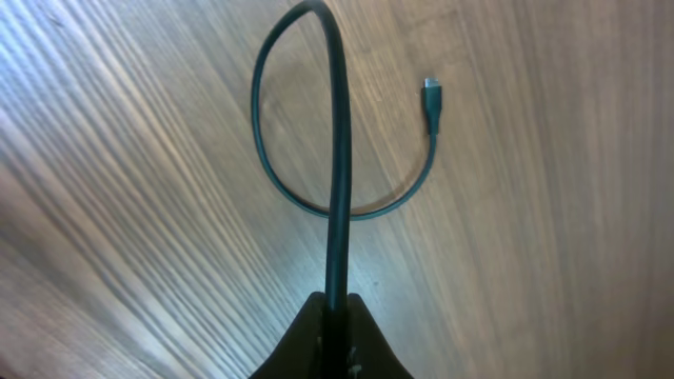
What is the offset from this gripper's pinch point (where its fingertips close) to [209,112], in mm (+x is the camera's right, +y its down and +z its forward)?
(-91, -90, 147)

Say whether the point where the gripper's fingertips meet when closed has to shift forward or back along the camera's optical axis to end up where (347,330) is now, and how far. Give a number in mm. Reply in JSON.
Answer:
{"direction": "back", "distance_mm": 19}

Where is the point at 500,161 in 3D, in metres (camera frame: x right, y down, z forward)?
(0.156, -0.028, 0.325)

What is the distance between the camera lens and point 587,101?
327 millimetres

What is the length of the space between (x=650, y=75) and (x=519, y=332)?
1.032 ft

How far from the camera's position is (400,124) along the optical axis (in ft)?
0.932

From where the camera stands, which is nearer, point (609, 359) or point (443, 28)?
point (443, 28)

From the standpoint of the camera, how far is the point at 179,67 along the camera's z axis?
8.97 inches

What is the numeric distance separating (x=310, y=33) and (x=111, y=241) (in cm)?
21.3

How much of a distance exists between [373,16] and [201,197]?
187mm

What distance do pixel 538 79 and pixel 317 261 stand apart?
258 millimetres

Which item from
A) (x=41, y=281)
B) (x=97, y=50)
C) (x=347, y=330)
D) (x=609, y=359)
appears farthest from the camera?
(x=609, y=359)

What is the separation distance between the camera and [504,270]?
0.376 meters

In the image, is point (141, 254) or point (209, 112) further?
point (141, 254)

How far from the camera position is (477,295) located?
379 millimetres

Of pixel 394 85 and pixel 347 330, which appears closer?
pixel 347 330

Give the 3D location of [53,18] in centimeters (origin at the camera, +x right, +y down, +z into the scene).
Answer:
(-17.0, -10.3, 20.2)

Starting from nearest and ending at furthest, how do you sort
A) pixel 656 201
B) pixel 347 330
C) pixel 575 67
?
pixel 347 330
pixel 575 67
pixel 656 201

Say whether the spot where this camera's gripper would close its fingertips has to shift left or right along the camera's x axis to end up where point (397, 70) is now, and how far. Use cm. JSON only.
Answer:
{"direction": "right", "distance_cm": 4.8}

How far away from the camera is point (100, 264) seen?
25.8cm

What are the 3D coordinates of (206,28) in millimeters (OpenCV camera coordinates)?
(-86, -107, 224)

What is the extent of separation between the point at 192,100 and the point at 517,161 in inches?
11.55

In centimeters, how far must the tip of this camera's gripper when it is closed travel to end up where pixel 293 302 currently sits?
23.5

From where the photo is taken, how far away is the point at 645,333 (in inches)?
19.60

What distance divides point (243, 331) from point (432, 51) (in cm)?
29.2

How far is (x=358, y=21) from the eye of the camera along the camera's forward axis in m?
0.248

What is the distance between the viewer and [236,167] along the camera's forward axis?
26.1 cm
